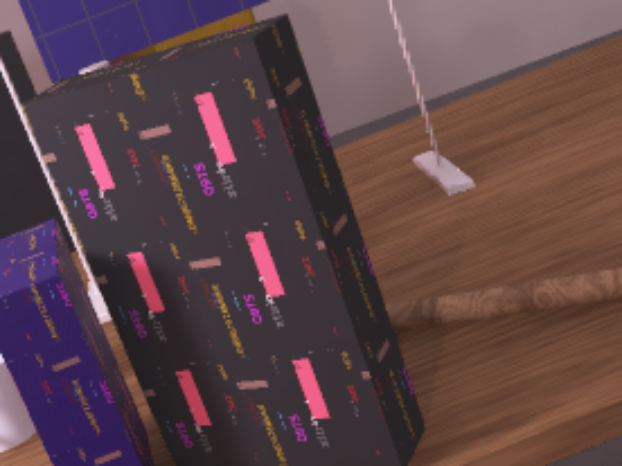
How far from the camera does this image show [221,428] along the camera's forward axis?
0.808 meters

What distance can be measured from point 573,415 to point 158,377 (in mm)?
301

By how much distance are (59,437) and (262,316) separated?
6.83 inches

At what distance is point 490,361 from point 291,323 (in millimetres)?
211

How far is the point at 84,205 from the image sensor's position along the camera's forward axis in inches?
29.97

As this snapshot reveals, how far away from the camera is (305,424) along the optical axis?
777 mm

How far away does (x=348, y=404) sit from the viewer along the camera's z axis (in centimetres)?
75.5

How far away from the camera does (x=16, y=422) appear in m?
1.000

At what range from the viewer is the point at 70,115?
731 mm

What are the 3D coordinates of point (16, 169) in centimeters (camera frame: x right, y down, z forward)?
(-69.0, -14.9, 245.3)

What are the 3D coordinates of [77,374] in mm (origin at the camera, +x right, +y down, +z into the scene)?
(-167, 102, 750)

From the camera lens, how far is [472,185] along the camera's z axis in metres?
1.257

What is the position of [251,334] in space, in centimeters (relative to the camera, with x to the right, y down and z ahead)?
(-4.3, 7.2, 75.8)

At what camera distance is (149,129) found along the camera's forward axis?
71.3 centimetres

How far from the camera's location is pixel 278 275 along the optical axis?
728mm
